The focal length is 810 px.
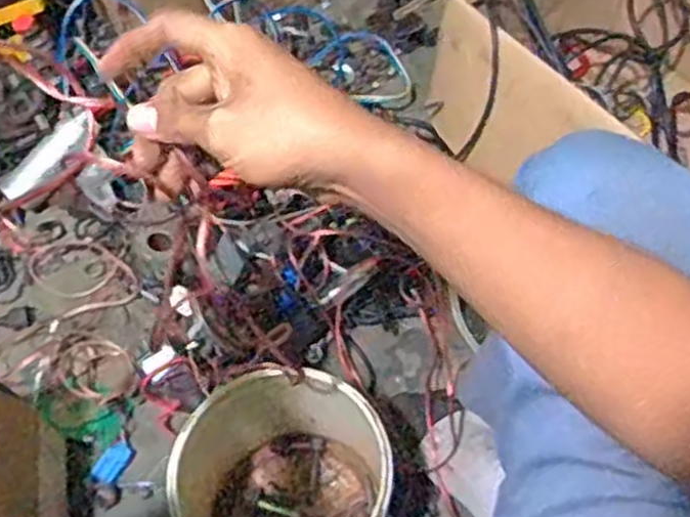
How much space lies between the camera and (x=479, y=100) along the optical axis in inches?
34.28

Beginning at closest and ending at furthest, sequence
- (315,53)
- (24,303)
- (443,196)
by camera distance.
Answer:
(443,196) → (24,303) → (315,53)

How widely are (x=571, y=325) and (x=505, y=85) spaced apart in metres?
0.506

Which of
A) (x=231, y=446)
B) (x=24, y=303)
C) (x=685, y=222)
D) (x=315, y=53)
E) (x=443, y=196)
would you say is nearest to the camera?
(x=443, y=196)

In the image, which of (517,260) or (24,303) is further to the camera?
(24,303)

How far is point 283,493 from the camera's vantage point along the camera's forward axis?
846mm

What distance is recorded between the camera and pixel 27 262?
992 mm

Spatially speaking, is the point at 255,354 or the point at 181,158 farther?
the point at 255,354

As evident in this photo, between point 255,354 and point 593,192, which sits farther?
point 255,354

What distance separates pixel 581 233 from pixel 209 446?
1.824 feet

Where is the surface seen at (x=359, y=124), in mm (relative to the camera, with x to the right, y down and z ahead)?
(7, -64, 383)

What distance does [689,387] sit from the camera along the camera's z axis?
37.2cm

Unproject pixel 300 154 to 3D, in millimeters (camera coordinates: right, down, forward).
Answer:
(-21, -50, 383)

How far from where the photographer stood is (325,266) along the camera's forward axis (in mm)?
898

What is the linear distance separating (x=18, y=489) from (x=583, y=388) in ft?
1.850

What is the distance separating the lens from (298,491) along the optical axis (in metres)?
0.848

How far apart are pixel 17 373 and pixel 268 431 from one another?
302 mm

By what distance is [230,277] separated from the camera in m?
0.912

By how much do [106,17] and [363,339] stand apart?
0.595m

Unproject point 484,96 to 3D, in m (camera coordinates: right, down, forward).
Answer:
(0.152, -0.176, 0.861)

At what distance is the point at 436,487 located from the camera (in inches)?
32.87

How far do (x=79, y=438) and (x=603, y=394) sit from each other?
65.0cm

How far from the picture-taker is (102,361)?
91.3 centimetres
